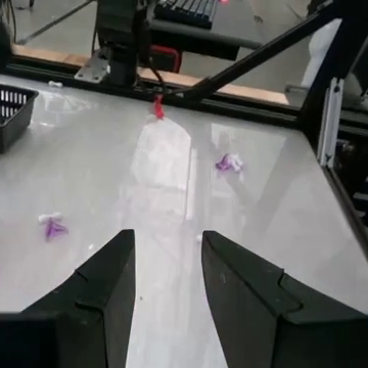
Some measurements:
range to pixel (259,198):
46 centimeters
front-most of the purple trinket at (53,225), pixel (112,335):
pixel (112,335)
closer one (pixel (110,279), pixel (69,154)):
pixel (110,279)
